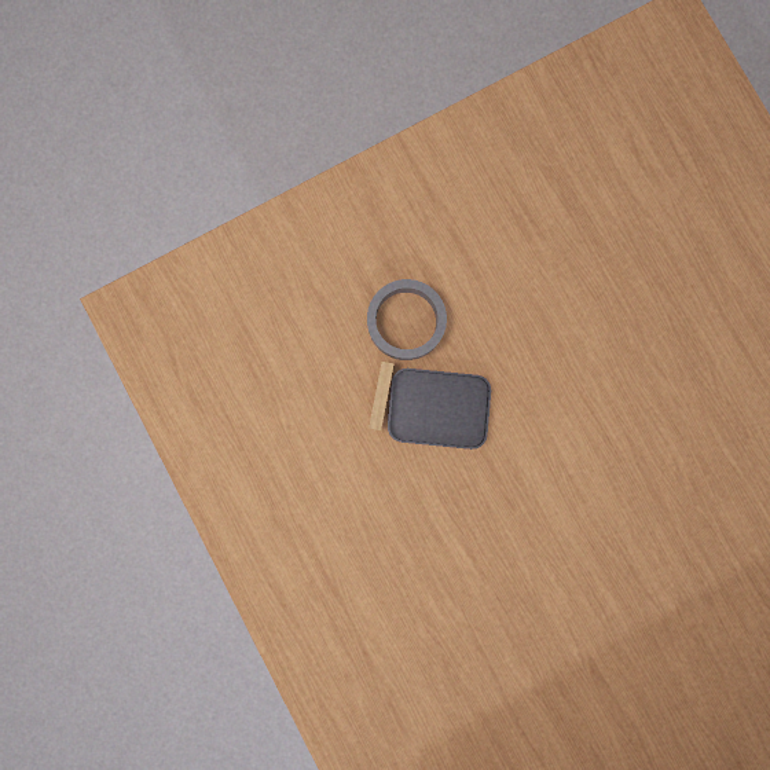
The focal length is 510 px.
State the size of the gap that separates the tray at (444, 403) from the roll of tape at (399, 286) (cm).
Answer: 1.1
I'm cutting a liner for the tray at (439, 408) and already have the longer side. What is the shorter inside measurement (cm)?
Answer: 8.6
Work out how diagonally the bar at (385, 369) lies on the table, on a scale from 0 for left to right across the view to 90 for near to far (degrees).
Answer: 79
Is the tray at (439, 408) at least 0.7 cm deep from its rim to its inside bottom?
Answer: yes
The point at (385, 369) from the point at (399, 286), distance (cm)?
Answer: 10.2
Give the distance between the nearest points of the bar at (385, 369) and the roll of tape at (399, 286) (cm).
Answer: 0.8
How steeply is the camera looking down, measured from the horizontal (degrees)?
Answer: 87
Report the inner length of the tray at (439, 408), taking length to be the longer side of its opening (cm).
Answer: 11.8
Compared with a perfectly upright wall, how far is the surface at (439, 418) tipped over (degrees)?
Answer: 90
